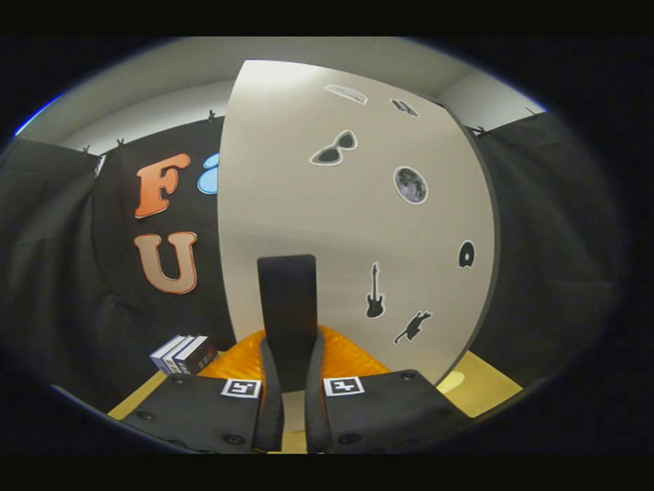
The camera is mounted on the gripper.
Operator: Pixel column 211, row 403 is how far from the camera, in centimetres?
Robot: 5
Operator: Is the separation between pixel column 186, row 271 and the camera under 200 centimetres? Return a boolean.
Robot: True
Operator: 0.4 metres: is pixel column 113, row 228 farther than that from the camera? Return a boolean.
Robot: True
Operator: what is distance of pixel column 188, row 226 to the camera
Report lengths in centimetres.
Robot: 83
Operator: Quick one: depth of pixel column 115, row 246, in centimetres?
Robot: 76
